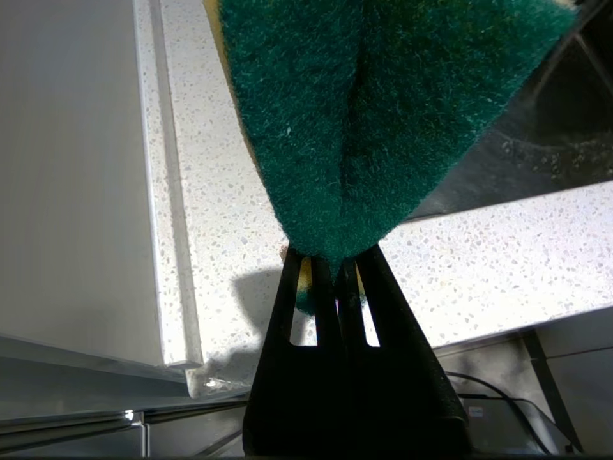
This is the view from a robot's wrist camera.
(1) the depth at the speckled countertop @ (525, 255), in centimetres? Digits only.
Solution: 33.8
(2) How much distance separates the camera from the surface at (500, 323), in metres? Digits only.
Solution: 0.315
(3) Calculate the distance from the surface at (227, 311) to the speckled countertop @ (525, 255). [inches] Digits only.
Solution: 9.5
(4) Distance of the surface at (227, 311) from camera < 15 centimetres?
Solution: no
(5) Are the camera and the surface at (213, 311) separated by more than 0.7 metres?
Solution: no
